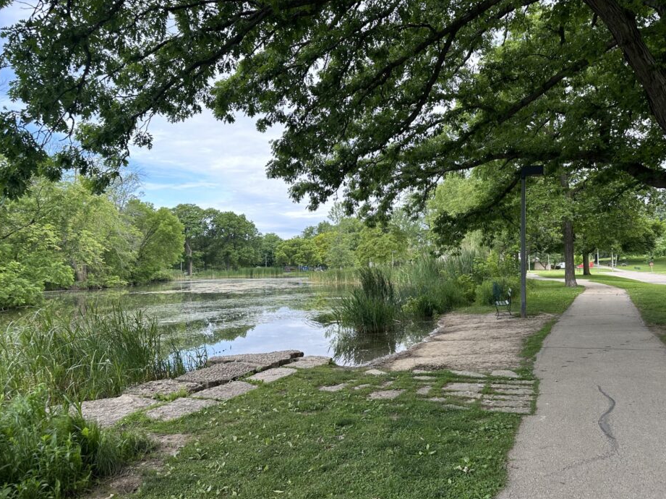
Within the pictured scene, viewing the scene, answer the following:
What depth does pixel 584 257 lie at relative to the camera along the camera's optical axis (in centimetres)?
3671

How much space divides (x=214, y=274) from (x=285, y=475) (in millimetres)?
66597

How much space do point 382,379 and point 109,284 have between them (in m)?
36.0

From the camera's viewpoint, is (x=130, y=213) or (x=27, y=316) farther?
(x=130, y=213)

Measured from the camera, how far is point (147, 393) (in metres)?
5.47

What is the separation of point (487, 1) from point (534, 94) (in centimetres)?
276

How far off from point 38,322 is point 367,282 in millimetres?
8232

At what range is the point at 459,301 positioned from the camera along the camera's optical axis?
628 inches

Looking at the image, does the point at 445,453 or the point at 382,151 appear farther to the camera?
the point at 382,151

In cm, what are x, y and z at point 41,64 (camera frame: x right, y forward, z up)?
(-281, 443, 179)

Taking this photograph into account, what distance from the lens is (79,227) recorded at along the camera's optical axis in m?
29.8

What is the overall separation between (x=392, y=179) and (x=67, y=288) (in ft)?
99.5

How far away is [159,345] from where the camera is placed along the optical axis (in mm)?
8047

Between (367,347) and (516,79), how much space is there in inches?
254

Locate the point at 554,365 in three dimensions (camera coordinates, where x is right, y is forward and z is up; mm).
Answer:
(2970, 5992, -1557)

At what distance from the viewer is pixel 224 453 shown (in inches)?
133

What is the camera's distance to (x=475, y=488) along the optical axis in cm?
265

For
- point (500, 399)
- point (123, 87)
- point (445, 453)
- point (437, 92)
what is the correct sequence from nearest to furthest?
1. point (445, 453)
2. point (500, 399)
3. point (123, 87)
4. point (437, 92)

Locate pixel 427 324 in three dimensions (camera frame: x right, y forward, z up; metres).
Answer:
(2.73, 12.94, -2.15)

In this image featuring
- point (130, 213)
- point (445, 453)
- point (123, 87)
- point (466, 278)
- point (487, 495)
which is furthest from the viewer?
point (130, 213)

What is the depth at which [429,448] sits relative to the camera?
326 cm

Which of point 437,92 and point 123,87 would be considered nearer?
point 123,87

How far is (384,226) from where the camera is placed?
42.2 feet
